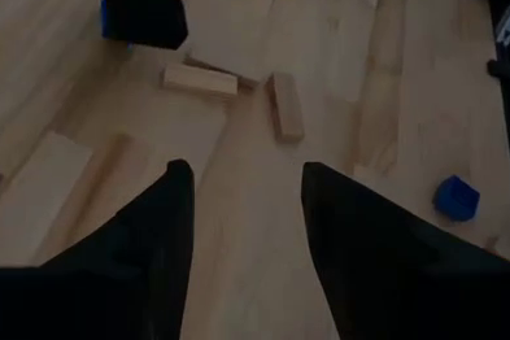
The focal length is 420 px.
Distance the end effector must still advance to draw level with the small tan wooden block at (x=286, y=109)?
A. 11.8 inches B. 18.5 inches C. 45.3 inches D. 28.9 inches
A.
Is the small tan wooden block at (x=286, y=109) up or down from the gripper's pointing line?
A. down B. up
A.
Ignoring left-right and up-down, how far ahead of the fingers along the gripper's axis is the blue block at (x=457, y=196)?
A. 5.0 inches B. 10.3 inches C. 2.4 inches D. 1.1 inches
B.
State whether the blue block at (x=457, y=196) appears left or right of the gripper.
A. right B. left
A.
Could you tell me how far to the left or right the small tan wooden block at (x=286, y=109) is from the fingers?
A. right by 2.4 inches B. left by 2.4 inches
A.
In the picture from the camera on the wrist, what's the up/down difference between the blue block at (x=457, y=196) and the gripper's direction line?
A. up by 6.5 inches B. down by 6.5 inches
B.
